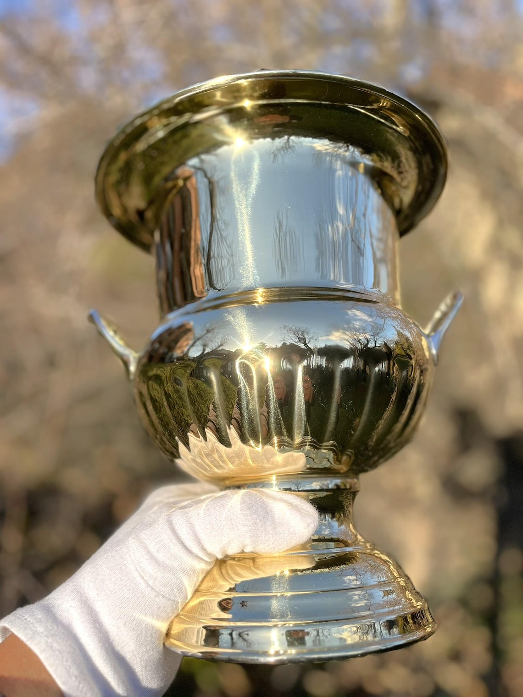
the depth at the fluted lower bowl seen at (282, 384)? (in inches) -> around 12.4 in
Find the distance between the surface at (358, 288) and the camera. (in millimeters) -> around 343 mm
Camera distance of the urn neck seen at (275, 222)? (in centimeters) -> around 33.5 cm
